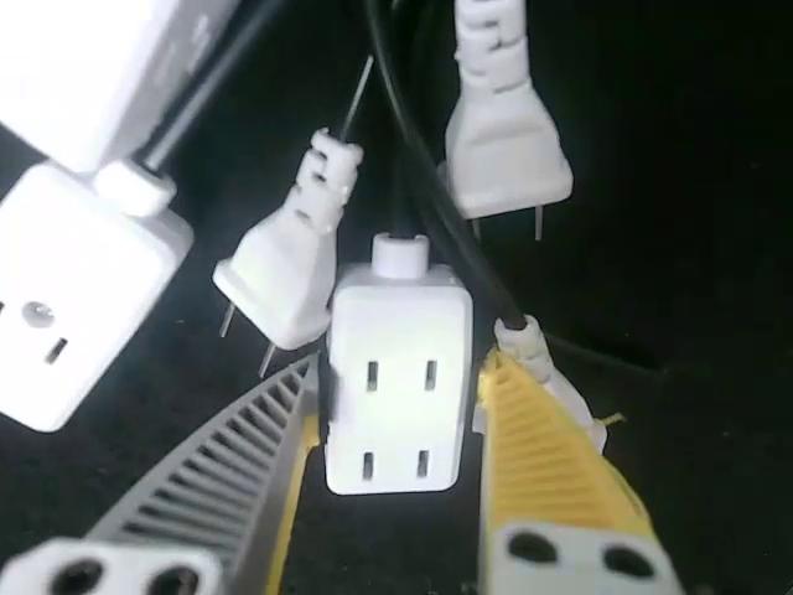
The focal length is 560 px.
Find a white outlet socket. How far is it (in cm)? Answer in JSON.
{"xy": [397, 409], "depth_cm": 12.3}
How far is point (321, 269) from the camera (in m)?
0.112
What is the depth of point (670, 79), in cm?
11.2
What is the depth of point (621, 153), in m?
0.118
